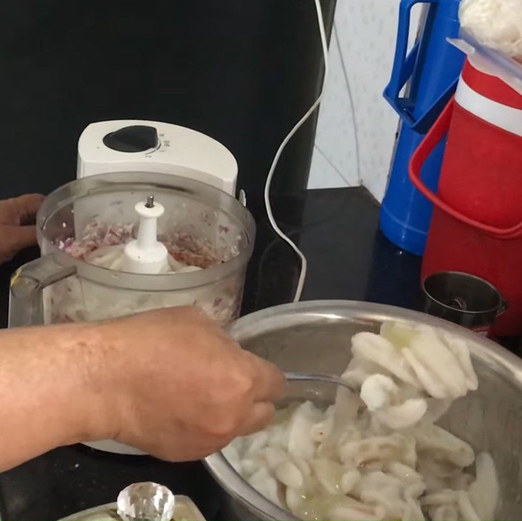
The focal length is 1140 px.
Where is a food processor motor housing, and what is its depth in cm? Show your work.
Position in the image: (154, 152)
Edge pixels: (79, 141), (237, 163)
Apparent size = sqrt((237 - 79)^2 + (163 - 141)^2) = 160 px
True size: about 15.2 cm
Distance from the camera = focal length * true size / apparent size = 1140 * 15.2 / 160 = 108.3 cm
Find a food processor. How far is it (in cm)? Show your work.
Position in the image: (134, 251)
Edge pixels: (14, 277), (254, 225)
Apparent size = sqrt((254 - 14)^2 + (277 - 225)^2) = 246 px
True size: about 21.7 cm
Distance from the camera = focal length * true size / apparent size = 1140 * 21.7 / 246 = 100.6 cm
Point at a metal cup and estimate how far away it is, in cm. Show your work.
Position in the image: (463, 300)
Edge pixels: (422, 285), (501, 313)
Apparent size = sqrt((501 - 422)^2 + (313 - 285)^2) = 84 px
True size: about 8.0 cm
Distance from the camera = focal length * true size / apparent size = 1140 * 8.0 / 84 = 108.6 cm
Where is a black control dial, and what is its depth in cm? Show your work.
Position in the image: (132, 139)
Edge pixels: (103, 141), (158, 137)
Apparent size = sqrt((158 - 103)^2 + (141 - 137)^2) = 55 px
True size: about 5.3 cm
Distance from the camera = focal length * true size / apparent size = 1140 * 5.3 / 55 = 109.9 cm
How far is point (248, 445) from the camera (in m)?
0.993
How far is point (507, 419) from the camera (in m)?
0.988
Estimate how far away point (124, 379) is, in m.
0.845
